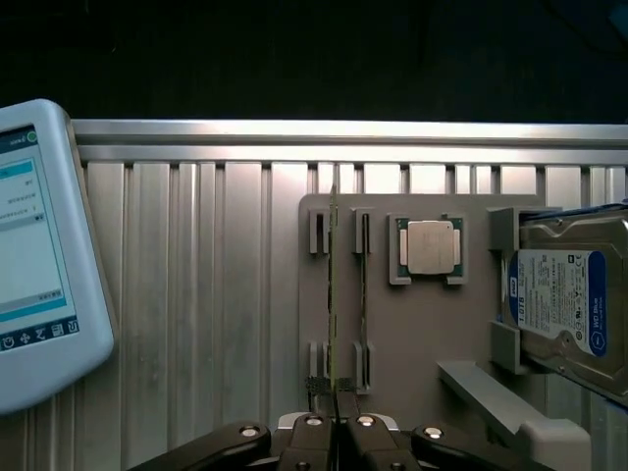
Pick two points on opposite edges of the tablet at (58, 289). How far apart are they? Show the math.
True span ≈ 21.9 cm
Opposite edges: (58, 105), (58, 391)
Span in pixels = 391 - 105 = 286 px
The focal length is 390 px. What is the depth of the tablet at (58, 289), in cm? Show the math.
Distance = focal length · true span / span in pixels = 390 · 21.9 / 286 = 29.9 cm
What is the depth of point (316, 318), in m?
0.32
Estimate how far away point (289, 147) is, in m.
0.33
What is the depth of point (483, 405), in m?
0.24
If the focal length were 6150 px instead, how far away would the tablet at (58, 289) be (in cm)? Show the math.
Distance = focal length · true span / span in pixels = 6150 · 21.9 / 286 = 470.9 cm
